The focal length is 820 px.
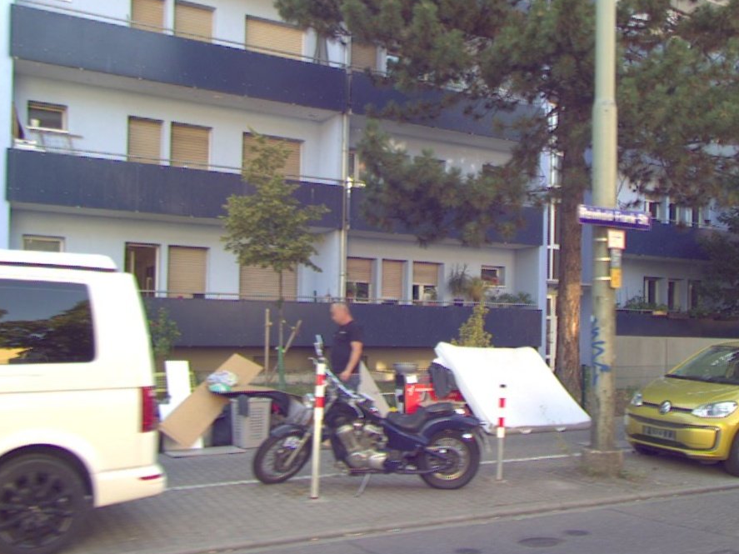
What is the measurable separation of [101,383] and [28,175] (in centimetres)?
1217

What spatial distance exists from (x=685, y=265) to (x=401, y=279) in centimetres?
1138

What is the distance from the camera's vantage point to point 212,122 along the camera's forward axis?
1972cm

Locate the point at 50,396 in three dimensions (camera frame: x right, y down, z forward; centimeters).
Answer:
(-216, 78, 557)

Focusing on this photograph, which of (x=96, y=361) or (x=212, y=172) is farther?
(x=212, y=172)

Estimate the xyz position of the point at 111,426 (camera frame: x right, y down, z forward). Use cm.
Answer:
(-182, 101, 578)

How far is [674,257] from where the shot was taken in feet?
90.7

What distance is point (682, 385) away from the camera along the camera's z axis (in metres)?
9.52

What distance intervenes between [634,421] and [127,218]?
12.8m

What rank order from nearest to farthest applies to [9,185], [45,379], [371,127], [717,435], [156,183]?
[45,379]
[717,435]
[371,127]
[9,185]
[156,183]

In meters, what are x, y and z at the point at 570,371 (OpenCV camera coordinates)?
(4.18, 1.89, 16.94)

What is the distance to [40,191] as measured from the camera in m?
16.6

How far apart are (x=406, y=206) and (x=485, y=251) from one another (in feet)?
33.5

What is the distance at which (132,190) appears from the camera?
17550 mm

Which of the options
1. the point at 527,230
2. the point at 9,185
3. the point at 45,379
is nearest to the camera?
the point at 45,379

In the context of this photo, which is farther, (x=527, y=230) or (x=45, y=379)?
(x=527, y=230)

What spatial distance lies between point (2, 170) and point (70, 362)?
39.8ft

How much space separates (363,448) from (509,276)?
55.3 ft

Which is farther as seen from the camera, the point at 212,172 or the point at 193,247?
the point at 193,247

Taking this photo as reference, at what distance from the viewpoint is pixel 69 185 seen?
16.9 m

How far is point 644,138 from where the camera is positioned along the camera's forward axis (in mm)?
11625

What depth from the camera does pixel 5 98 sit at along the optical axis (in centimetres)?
1686

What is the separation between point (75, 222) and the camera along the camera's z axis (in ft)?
59.3
